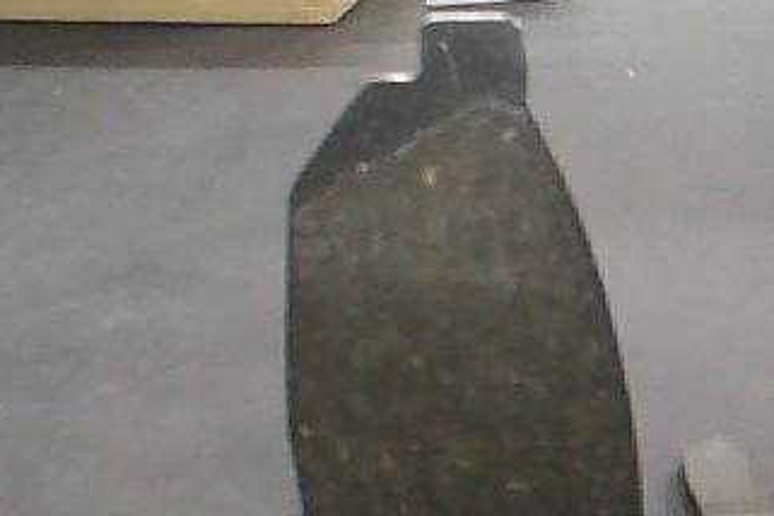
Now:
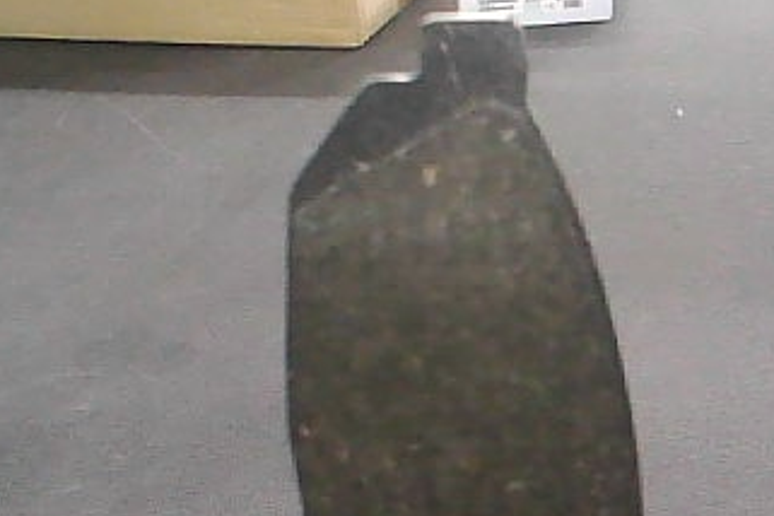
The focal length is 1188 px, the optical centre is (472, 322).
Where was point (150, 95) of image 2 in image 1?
[140, 68]
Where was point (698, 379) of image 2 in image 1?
[649, 287]
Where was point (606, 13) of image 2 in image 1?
out of view
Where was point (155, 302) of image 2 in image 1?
[163, 240]
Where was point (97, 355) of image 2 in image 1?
[116, 284]
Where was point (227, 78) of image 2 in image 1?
[212, 52]
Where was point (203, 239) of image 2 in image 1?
[202, 188]
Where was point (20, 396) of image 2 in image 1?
[49, 318]
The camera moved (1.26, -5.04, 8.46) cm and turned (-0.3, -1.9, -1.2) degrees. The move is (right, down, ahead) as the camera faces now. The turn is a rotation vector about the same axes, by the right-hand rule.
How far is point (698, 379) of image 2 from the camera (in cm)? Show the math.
Match in image 1: (649, 287)
Lens distortion: small
With the camera's turn undone = (649, 287) rotated by (0.3, 1.9, 1.2) degrees = (690, 285)
Shift in y = 285 − 379 = -94 px
Pixels from centre = 285 − 322 = -37 px
Depth = (focal length × move down − pixels from centre × move ahead) / shift = (1188 × (-5.04) − (-37) × 8.46) / (-94) = (-5987.52 − (-313.02)) / (-94) = -5674.5 / (-94) = 60.4 cm
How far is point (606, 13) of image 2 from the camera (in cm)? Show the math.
Match in image 1: out of view, so can't triangulate
Estimated depth ≈ 107.8 cm
